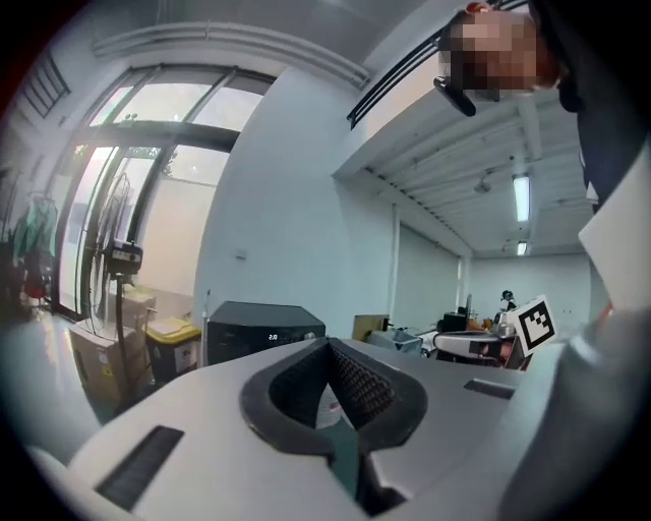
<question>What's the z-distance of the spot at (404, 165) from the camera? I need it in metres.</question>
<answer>The camera is 1.68 m from the spot at (404, 165).</answer>
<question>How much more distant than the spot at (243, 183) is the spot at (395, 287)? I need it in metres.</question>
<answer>0.86 m.</answer>
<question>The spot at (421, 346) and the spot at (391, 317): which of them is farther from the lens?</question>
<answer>My answer is the spot at (391, 317).</answer>
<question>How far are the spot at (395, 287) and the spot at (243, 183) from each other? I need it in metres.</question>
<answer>Close to 2.37 m.</answer>
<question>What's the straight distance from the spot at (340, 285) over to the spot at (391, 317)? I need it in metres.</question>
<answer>Roughly 1.06 m in a straight line.</answer>
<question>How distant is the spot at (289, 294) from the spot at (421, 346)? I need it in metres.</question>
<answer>Best guess: 1.77 m.</answer>
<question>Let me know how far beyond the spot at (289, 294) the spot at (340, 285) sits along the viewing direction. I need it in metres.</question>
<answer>About 0.28 m.</answer>
